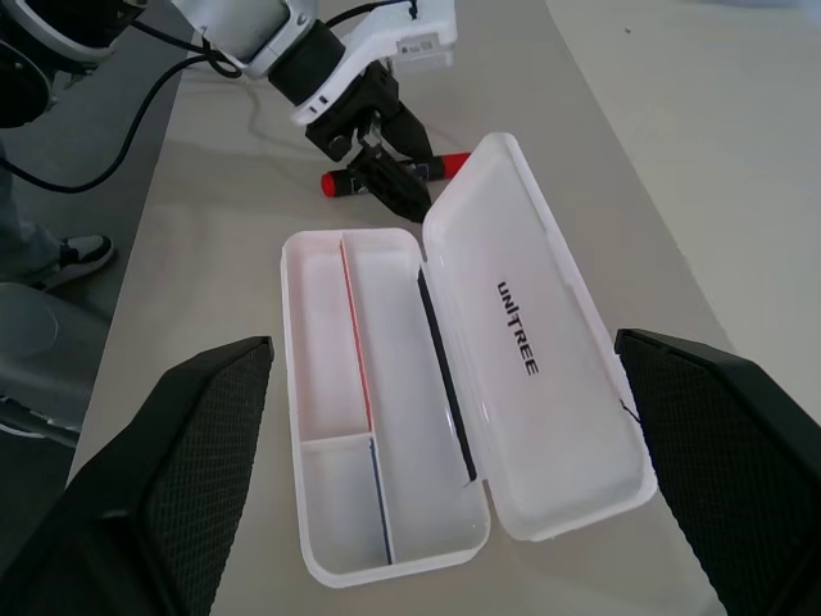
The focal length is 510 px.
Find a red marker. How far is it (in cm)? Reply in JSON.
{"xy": [338, 182], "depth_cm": 34.6}
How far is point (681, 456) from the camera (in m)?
0.08
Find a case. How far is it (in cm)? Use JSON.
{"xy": [454, 368], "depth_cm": 28.3}
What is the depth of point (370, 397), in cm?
27.5
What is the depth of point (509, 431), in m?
0.24
